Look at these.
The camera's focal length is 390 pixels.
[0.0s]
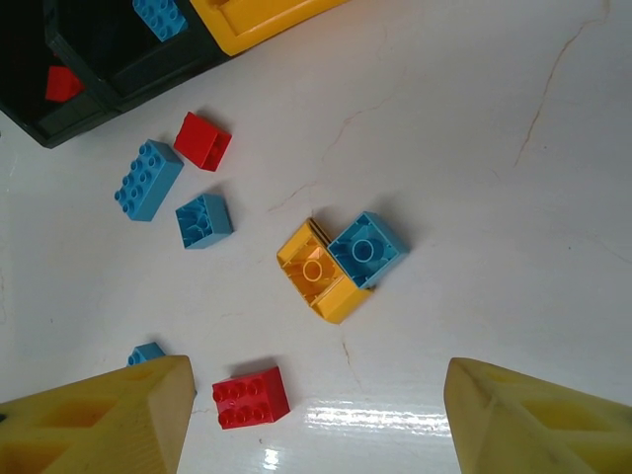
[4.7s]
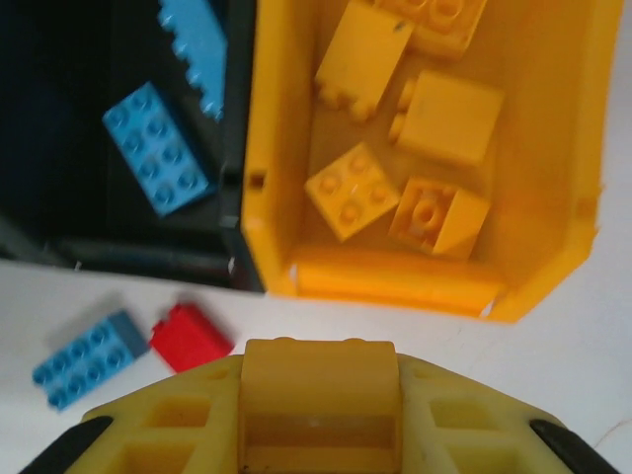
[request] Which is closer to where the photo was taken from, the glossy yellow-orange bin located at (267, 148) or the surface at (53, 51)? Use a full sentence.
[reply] When the glossy yellow-orange bin located at (267, 148) and the surface at (53, 51) are compared by distance to the camera, the closer is the glossy yellow-orange bin located at (267, 148).
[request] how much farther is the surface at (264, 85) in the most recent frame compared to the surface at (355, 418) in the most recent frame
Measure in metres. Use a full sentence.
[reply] Subtracting the depth of the surface at (355, 418) in the most recent frame from that of the surface at (264, 85) in the most recent frame gives 0.063 meters.
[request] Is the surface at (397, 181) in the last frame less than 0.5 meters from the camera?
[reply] yes
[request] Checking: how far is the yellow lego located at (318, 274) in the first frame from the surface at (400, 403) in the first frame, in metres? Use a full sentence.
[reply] The real-world distance between the yellow lego located at (318, 274) in the first frame and the surface at (400, 403) in the first frame is approximately 0.089 meters.
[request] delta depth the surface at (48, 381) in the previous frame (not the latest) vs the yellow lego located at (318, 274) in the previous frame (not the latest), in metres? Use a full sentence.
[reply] From the camera, the surface at (48, 381) in the previous frame (not the latest) is more distant than the yellow lego located at (318, 274) in the previous frame (not the latest) by 0.192 meters.
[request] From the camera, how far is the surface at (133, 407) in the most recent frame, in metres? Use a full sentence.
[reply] The camera's distance to the surface at (133, 407) in the most recent frame comes out to 0.067 meters.
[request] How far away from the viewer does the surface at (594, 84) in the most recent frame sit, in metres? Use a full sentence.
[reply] The estimated depth of the surface at (594, 84) in the most recent frame from the camera is 0.127 meters.
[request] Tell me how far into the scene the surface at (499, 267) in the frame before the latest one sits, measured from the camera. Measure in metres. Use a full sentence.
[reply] Along the camera's viewing axis, the surface at (499, 267) in the frame before the latest one is 0.201 meters out.
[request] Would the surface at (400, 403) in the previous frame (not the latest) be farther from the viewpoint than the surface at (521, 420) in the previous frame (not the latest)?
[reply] yes
